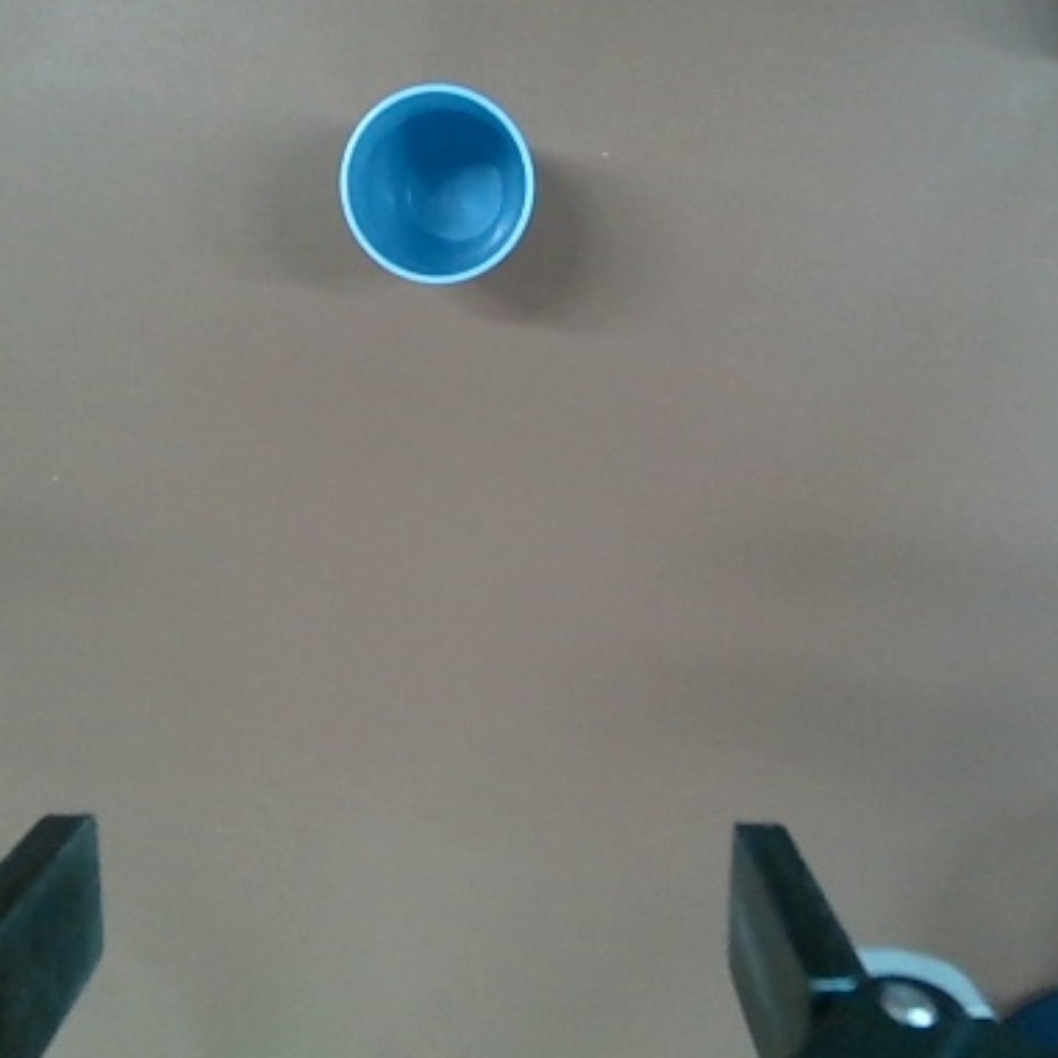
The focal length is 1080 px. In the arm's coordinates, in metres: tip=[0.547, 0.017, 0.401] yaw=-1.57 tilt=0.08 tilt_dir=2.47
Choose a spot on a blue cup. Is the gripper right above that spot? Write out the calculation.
Blue cup: at (437, 168)
Where the gripper would land: (507, 431)
Error right in the image ≈ -0.033 m
Error up in the image ≈ 0.133 m
Image right, in the arm's axes = (cos(yaw), sin(yaw)) = (cos(-1.57), sin(-1.57)) = (0.001, -1.000)
Image up, in the arm's axes = (-sin(yaw), cos(yaw)) = (1.000, 0.001)
Move = error right × image right + error up × image up = -0.033 × (0.001, -1.000) + 0.133 × (1.000, 0.001) = (0.133, 0.033) m
Goal = tip + move = (0.547, 0.017) + (0.133, 0.033) = (0.680, 0.050) m
Length of the move = √(0.133² + 0.033²) = 0.137 m
Lined up (within 0.02 m)? 0.137 ≥ 0.02, so no
